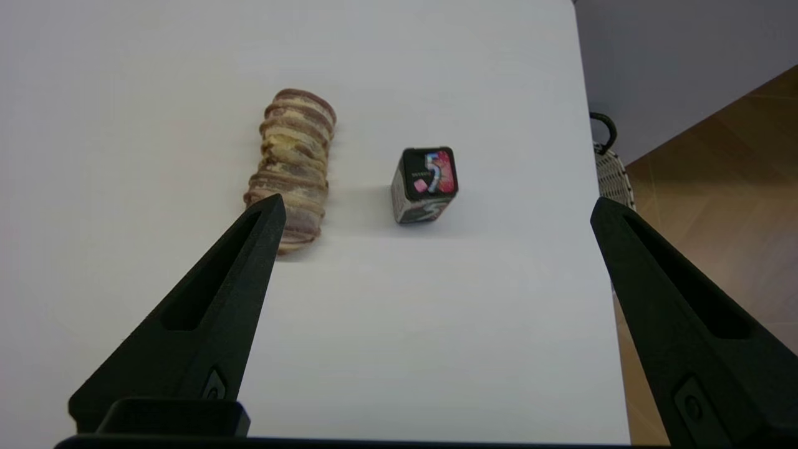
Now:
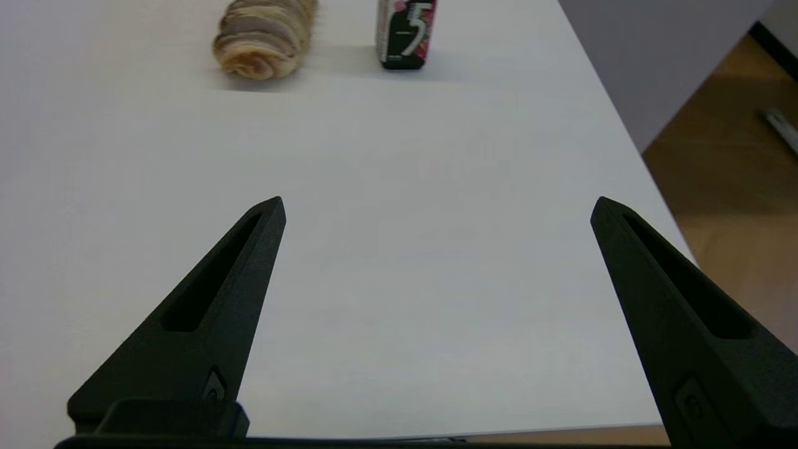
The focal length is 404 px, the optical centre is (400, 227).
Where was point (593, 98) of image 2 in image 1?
[591, 240]
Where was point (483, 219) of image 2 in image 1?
[472, 401]
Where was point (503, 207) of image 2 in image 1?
[490, 388]
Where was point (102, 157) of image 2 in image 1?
hidden
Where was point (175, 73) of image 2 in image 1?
[209, 242]
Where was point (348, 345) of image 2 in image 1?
out of view
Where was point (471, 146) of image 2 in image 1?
[470, 317]
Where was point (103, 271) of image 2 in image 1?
out of view
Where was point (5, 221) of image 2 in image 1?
hidden
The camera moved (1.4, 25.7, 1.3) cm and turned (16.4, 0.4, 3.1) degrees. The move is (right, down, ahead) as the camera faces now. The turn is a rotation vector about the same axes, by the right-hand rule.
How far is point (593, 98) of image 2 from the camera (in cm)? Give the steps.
Match in image 1: (591, 240)
Lens distortion: small
Without the rotation = (591, 240) rotated by (-16.4, -0.4, -3.1) degrees = (600, 349)
Disparity in y = 349 - 98 = 251 px
Pixels from centre = 349 - 227 = 122 px
Depth = (focal length * move down - pixels from centre * move ahead) / disparity = (404 * 25.7 - 122 * 1.3) / 251 = (10382.8 - 158.6) / 251 = 10224.2 / 251 = 40.7 cm
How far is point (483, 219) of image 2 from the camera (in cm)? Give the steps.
Match in image 1: (472, 401)
Lens distortion: small
Without the rotation = (472, 401) rotated by (-16.4, -0.4, -3.1) degrees = (497, 557)
Disparity in y = 557 - 219 = 338 px
Pixels from centre = 557 - 227 = 330 px
Depth = (focal length * move down - pixels from centre * move ahead) / disparity = (404 * 25.7 - 330 * 1.3) / 338 = (10382.8 - 429) / 338 = 9953.8 / 338 = 29.4 cm
